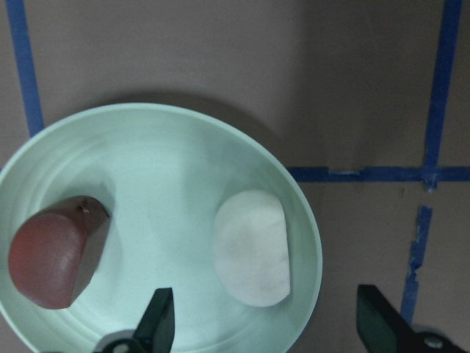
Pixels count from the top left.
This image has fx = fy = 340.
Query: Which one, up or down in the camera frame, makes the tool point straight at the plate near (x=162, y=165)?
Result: up
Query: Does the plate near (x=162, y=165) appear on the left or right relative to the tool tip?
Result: left
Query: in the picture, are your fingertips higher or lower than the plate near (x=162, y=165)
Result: lower
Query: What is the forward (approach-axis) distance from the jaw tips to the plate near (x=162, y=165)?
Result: roughly 5.2 centimetres
